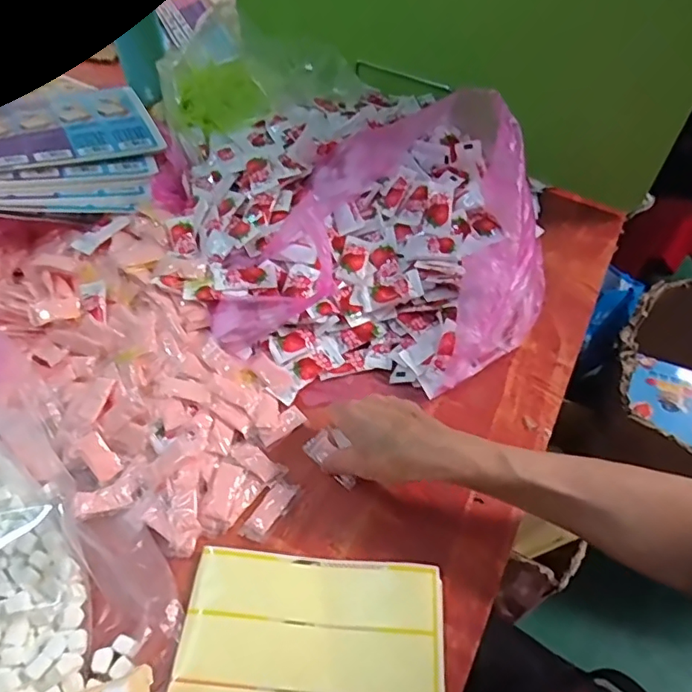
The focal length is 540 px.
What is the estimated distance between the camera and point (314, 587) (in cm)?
39.1

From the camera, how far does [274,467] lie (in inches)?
17.52

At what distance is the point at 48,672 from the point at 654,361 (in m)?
1.03

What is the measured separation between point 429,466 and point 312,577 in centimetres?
12.3

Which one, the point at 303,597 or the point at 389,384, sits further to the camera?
the point at 389,384

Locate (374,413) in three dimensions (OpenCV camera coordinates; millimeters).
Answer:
(21, 49, 396)

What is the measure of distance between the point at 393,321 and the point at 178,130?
0.34m

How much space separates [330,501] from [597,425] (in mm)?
732

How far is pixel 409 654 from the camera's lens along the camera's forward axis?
0.36 metres

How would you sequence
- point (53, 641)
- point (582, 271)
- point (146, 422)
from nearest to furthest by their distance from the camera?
point (53, 641), point (146, 422), point (582, 271)

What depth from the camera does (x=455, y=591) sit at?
39.0cm

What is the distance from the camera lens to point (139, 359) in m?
0.48

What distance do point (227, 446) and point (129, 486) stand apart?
3.22 inches

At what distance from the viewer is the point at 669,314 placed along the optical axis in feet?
3.57

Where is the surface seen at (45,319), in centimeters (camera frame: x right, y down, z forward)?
(-26.3, -2.3, 47.8)

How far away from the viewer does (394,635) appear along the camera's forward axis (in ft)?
1.20

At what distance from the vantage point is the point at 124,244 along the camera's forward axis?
1.770ft

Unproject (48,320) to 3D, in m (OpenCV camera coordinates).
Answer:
(-0.261, -0.023, 0.478)

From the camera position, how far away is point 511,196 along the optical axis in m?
0.48

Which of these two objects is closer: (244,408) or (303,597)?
(303,597)

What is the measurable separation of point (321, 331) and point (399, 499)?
17.3 centimetres

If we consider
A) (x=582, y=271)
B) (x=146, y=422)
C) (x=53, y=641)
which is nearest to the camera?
(x=53, y=641)

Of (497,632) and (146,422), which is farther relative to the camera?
(497,632)
